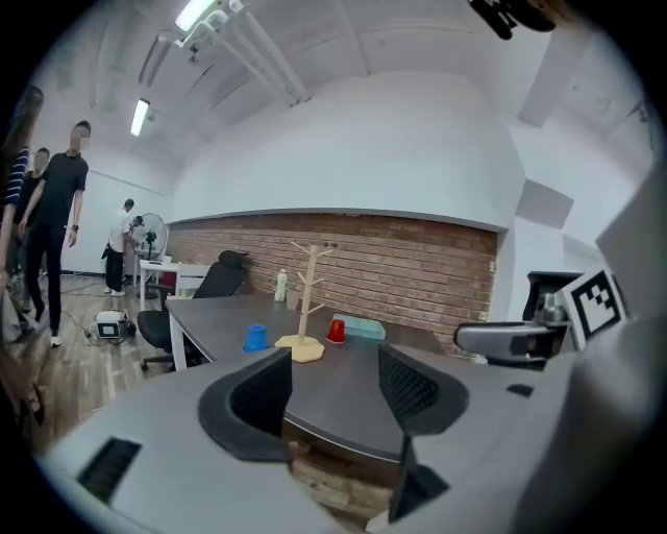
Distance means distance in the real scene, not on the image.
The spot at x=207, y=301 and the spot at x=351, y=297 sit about 0.86 meters from each other.
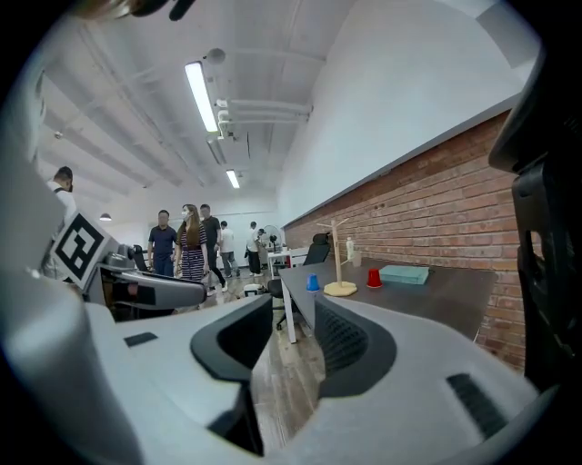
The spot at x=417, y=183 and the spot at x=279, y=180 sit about 4.43 meters from each other.
